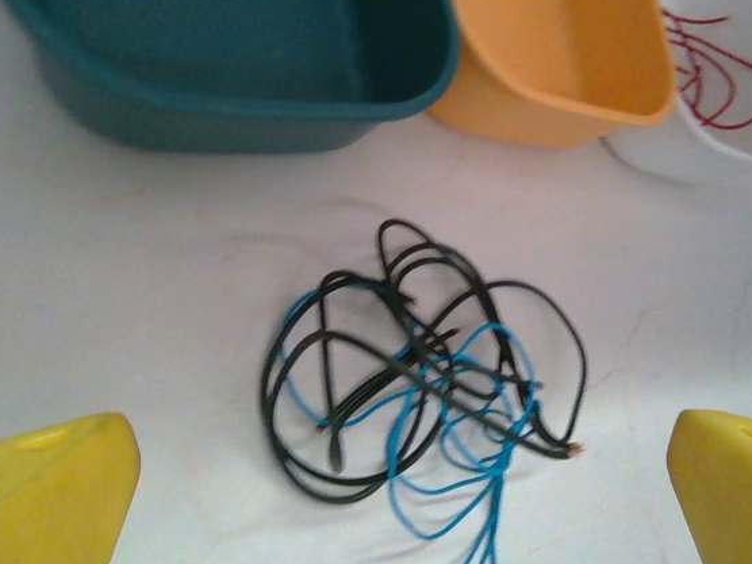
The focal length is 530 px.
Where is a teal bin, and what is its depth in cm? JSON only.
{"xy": [185, 33], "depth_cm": 23.1}
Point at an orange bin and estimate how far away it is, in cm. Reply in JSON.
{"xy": [564, 65], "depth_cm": 36.3}
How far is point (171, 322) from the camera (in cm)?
19.9
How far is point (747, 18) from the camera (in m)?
0.428
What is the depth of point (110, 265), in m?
0.194
